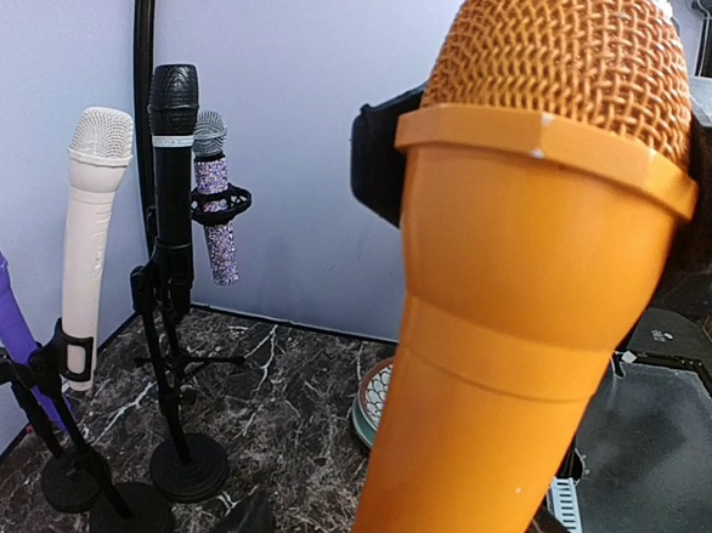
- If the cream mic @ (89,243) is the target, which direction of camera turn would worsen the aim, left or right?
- right
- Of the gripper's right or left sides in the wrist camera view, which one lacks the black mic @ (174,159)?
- right
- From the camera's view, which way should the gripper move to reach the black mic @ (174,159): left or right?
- left
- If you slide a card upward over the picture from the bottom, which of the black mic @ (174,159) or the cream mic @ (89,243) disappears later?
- the black mic
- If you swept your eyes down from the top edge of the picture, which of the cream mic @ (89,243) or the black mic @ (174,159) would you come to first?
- the black mic
